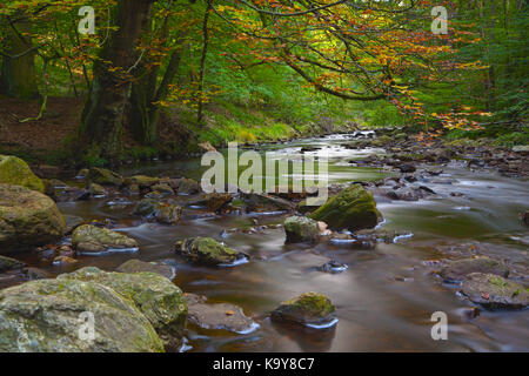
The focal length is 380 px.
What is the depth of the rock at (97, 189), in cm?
719.9
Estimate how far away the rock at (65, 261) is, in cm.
367.2
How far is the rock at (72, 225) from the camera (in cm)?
492.0
